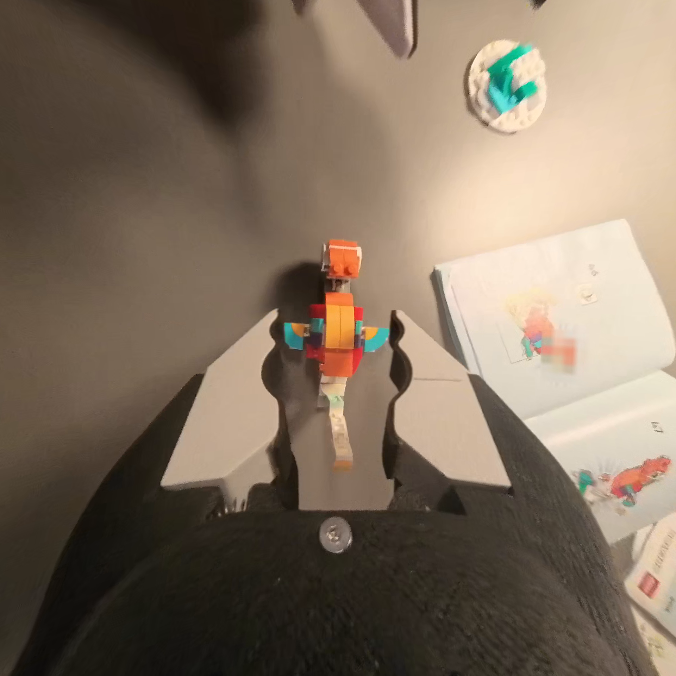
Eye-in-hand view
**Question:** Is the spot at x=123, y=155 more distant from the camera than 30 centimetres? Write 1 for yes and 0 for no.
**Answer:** 0

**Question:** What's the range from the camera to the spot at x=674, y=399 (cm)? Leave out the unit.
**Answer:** 21.4

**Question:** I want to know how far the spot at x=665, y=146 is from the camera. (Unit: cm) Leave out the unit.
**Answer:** 23.9

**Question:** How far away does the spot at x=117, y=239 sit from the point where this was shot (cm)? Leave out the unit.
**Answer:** 16.7

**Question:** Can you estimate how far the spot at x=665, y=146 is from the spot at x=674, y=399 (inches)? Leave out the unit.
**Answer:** 8.3

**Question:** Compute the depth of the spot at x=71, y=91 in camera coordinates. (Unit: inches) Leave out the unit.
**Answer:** 6.4

